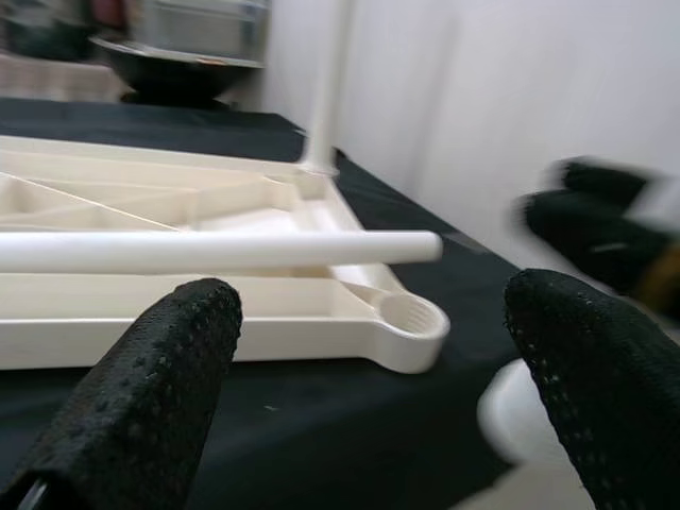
Query: What's the range from the camera to the dark bowl at (174,64)? Tell me briefly.
Result: 33.1 in from the camera.
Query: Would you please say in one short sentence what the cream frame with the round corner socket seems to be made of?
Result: It seems to be made of plastic.
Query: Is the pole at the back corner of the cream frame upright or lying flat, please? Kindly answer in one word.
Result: Upright
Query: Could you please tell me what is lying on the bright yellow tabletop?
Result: The tabletop is actually black.
